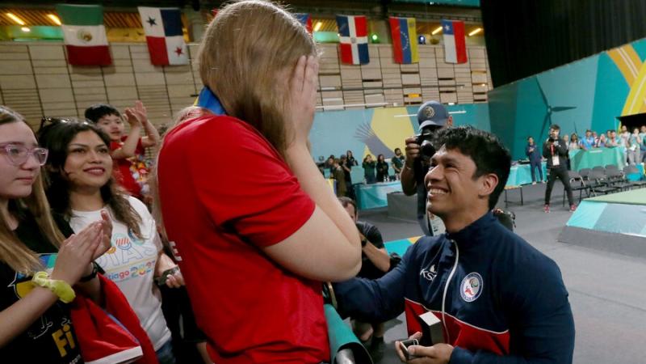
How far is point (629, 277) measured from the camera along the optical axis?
3.36m

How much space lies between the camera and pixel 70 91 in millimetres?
11633

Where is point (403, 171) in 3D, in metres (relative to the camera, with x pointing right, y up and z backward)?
(0.63, 0.09, -2.71)

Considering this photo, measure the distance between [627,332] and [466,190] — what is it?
7.73ft

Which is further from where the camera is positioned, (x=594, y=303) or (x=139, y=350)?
(x=594, y=303)

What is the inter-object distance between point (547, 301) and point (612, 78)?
14239mm

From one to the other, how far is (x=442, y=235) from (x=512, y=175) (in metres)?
10.3

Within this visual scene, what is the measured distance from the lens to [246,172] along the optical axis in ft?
1.72

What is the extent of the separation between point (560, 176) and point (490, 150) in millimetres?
6828

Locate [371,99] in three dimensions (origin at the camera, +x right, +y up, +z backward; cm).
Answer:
(208, 349, -1477)

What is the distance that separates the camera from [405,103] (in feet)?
50.5

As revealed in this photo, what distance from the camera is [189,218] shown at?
57cm

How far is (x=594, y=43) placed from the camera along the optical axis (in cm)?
1301

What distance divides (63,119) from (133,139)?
866 millimetres

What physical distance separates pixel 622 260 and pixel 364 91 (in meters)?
12.0

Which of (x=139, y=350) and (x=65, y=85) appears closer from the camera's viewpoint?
(x=139, y=350)

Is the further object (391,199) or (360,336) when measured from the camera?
(391,199)

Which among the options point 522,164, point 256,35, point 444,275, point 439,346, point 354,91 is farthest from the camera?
point 354,91

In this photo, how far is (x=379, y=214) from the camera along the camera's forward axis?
28.5 feet

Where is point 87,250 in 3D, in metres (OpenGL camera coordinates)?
(-0.69, -0.20, -1.01)

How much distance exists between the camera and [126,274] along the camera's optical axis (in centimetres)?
146

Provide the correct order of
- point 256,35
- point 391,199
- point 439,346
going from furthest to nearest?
point 391,199 > point 439,346 > point 256,35

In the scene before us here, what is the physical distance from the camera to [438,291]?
48.7 inches
